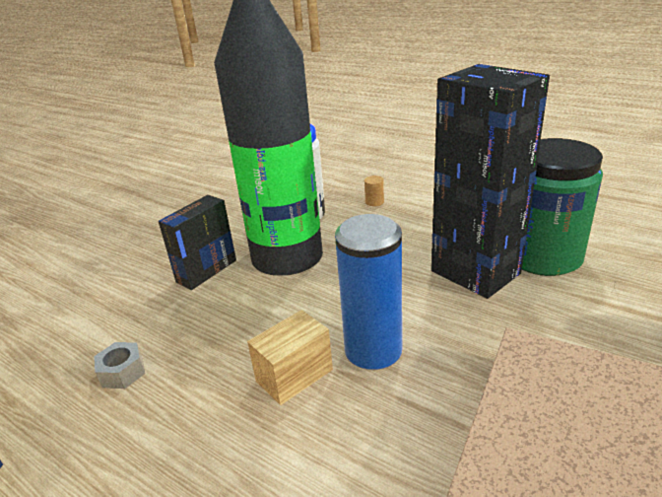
How far from the camera would you say the cylinder located at x=374, y=190 is?
71.5 centimeters
Could you figure out which of the jar located at x=562, y=206 and the block located at x=291, y=356 is farther away?
the jar
Checking: how far is point x=99, y=364 from my camera right now?
47.1 centimeters
depth from camera for point x=565, y=204
51.1 centimeters
What's the camera's distance to point x=301, y=160?
54.3 centimeters
From the viewpoint of this shot, is point x=643, y=82 under 80 centimeters away? (yes/no)
no
